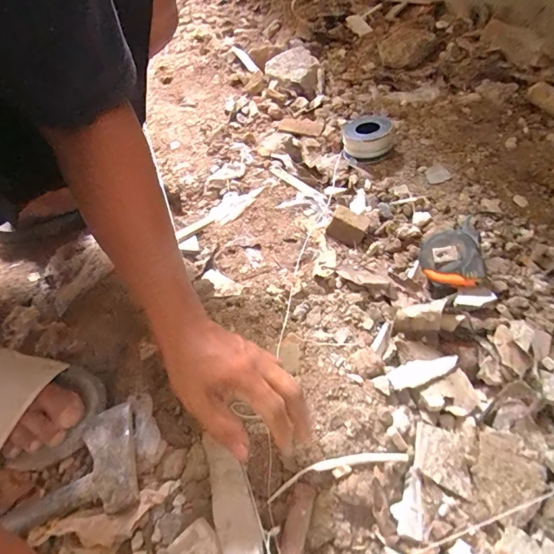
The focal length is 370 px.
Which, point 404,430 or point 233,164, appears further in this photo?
point 233,164

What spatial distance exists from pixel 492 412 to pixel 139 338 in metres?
0.412

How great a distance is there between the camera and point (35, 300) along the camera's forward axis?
1.697 ft

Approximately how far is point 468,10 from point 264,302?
1133 mm

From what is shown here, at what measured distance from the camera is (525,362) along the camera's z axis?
0.383 meters

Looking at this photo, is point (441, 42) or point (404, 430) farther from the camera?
point (441, 42)

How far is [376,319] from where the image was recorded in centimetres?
45.1

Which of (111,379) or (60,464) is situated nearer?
(60,464)

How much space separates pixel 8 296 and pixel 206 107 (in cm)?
58.1

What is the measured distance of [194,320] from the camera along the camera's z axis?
0.312 m

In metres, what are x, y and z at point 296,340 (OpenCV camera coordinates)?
(0.023, 0.078, 0.446)

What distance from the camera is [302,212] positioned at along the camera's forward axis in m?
0.589

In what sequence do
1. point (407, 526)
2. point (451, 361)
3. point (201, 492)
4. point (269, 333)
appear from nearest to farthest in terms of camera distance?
point (407, 526)
point (201, 492)
point (451, 361)
point (269, 333)

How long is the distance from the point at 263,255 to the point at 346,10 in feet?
3.109

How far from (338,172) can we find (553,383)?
0.427m

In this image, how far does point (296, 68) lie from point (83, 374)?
811mm

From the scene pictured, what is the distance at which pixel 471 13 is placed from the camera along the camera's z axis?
1.021 metres

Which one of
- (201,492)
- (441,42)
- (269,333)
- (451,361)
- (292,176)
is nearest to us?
(201,492)

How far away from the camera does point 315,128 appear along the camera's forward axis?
0.725 metres

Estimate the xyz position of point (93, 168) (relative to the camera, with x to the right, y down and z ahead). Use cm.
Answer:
(-15.8, -9.3, 31.0)

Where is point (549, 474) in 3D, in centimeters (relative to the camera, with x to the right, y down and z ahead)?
(25.3, 18.4, 34.6)

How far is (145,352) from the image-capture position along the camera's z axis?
451 millimetres

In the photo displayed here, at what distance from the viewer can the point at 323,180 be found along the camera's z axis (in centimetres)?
63.6
